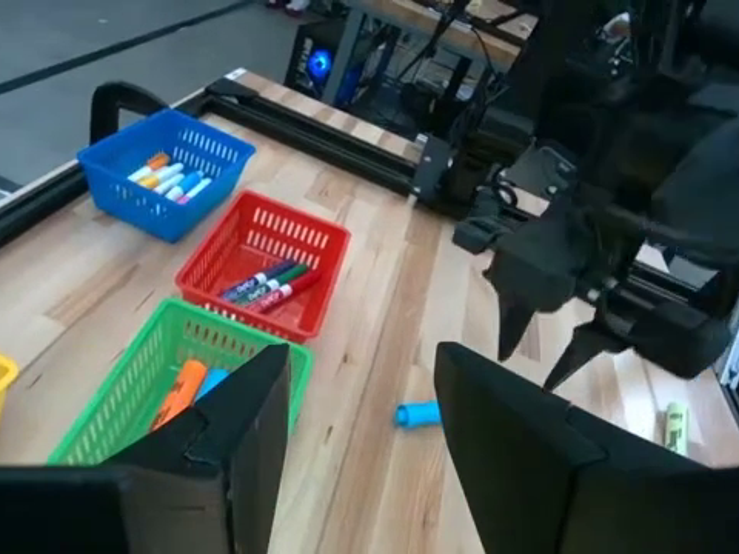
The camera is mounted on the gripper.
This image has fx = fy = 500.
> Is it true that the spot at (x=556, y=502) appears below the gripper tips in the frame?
yes
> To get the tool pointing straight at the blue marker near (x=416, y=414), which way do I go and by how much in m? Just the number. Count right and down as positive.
(0.064, 0.178)
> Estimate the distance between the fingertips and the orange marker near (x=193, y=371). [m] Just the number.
0.269
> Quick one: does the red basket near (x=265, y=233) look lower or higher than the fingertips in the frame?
higher
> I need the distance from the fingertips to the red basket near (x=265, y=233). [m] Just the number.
0.394
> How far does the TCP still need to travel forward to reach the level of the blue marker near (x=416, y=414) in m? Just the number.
0.239
